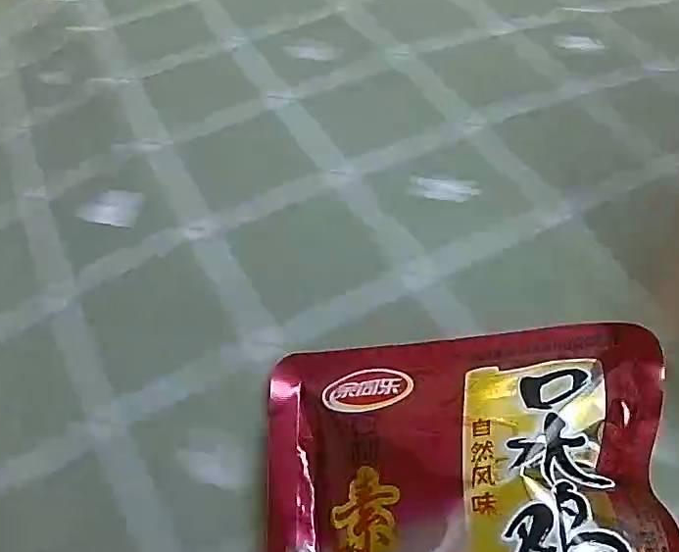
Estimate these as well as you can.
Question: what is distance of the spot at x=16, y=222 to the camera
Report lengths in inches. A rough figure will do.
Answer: About 9 inches.

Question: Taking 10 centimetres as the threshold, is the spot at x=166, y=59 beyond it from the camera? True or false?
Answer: True

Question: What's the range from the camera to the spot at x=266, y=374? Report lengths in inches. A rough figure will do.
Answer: 8 inches, roughly.

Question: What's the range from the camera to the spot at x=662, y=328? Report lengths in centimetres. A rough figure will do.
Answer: 20 centimetres.

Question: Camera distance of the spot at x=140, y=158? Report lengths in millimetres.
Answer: The spot at x=140, y=158 sits about 254 millimetres away.

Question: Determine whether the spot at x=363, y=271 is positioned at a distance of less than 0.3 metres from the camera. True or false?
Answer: True

